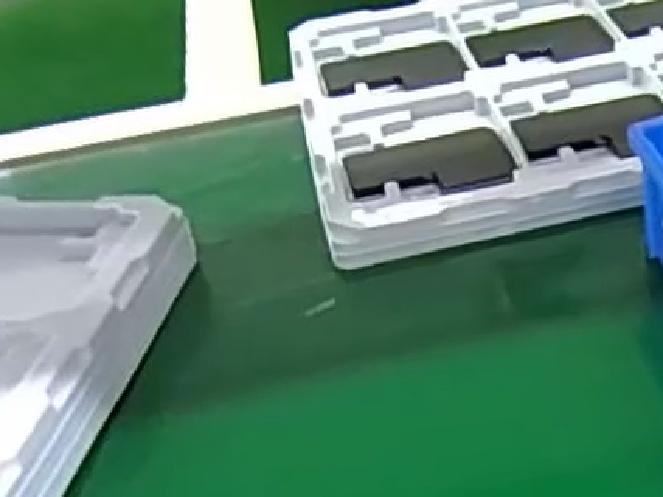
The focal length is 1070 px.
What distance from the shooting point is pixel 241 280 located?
561 mm

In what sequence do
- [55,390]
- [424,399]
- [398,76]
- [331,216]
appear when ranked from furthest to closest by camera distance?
1. [398,76]
2. [331,216]
3. [424,399]
4. [55,390]

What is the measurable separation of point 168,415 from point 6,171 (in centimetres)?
26.0

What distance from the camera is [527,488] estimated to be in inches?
19.41

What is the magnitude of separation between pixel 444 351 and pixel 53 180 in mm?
275

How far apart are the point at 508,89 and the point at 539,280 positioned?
0.518ft

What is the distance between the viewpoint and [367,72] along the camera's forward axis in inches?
28.32

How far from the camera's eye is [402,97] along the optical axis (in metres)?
0.662

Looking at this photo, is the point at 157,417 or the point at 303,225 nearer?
the point at 157,417

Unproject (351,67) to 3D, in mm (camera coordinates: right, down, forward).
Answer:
(16, -118, 726)

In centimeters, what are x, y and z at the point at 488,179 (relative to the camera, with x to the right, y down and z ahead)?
(8.4, -3.7, 57.7)

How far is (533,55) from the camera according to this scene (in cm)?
69.1

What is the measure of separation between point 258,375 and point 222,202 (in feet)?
0.457

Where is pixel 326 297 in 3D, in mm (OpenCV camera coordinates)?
(-1, 25, 547)

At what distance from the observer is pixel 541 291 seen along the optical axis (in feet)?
1.751

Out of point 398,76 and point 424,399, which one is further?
point 398,76

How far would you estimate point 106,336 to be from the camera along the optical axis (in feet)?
1.618

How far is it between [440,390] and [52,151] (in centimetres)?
32.8

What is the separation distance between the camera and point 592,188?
1.788 feet

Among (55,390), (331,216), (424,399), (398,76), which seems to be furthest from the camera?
(398,76)

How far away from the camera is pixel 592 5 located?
28.69 inches

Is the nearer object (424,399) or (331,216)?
(424,399)

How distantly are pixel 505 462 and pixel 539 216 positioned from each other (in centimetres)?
13.0
